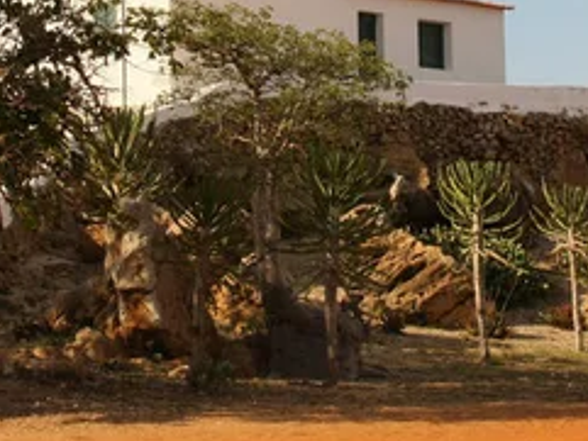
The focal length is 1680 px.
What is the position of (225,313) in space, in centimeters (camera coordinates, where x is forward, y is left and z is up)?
(2279, 92, -125)

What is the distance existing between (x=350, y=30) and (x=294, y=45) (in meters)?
11.9

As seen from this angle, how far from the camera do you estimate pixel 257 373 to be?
849 inches

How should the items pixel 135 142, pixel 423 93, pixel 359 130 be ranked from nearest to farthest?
pixel 135 142
pixel 359 130
pixel 423 93

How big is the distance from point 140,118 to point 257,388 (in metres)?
4.12

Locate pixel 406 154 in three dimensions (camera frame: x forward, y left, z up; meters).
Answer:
(32.10, -2.14, 1.26)

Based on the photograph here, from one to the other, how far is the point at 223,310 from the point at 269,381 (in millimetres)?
1855

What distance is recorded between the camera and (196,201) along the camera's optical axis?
20.4 metres

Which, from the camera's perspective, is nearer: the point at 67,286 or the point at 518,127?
the point at 67,286

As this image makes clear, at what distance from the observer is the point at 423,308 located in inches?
1016

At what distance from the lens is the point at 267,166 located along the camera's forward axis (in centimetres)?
2483

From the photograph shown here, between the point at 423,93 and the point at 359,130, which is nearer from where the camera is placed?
the point at 359,130

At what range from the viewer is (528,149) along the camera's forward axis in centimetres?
3455

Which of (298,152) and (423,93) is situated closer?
(298,152)

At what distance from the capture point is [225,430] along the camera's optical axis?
17.4 metres

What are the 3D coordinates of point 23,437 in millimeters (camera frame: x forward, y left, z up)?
(16820, 2690, -2151)

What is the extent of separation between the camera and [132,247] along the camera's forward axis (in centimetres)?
2084

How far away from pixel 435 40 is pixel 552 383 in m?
18.2

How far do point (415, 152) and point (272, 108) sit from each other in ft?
24.6

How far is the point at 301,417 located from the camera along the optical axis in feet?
60.4

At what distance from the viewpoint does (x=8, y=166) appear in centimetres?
1830

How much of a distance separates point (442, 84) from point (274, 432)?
17.5 metres

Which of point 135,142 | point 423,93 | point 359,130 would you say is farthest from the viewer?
point 423,93
